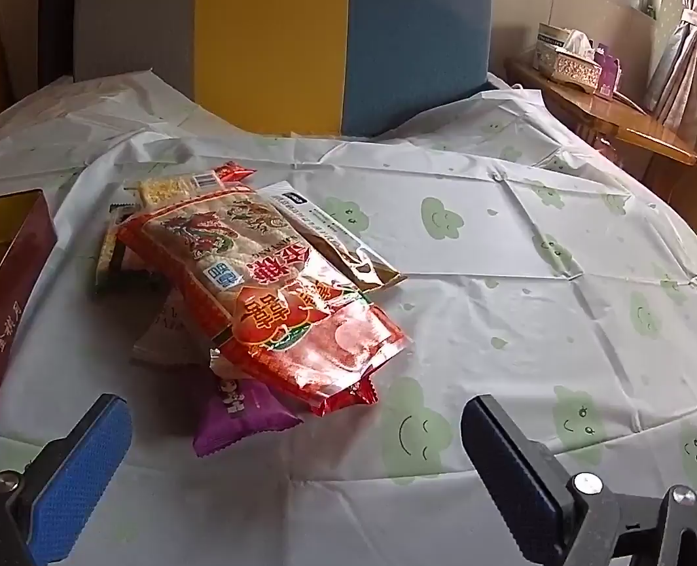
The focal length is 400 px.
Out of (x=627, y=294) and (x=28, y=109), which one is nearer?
(x=627, y=294)

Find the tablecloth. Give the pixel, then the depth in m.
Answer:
(535, 279), 0.340 m

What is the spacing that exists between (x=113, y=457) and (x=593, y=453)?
270 mm

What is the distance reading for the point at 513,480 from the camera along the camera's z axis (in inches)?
3.11

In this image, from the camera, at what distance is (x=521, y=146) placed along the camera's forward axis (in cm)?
69.7

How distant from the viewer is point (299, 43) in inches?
32.71

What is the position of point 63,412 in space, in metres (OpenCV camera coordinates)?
(-0.167, 0.079, 0.186)

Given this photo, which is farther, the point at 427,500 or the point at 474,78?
the point at 474,78

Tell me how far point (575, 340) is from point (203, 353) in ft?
0.924

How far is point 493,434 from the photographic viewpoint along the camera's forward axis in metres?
0.091

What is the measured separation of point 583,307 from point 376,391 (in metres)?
0.218

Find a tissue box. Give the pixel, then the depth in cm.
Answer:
(578, 65), 91.1 cm

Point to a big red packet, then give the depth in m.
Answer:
(278,298), 0.204 m

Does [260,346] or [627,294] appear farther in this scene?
[627,294]

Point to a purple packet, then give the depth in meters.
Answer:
(240,410), 0.188 meters

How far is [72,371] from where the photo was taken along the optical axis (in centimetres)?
20.8

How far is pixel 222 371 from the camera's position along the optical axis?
19.2 cm

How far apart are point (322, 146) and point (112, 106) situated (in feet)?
1.296

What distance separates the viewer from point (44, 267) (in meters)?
0.269

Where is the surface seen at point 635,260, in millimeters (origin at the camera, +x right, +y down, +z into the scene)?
(343, -24, 388)

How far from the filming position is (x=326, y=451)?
0.205 m
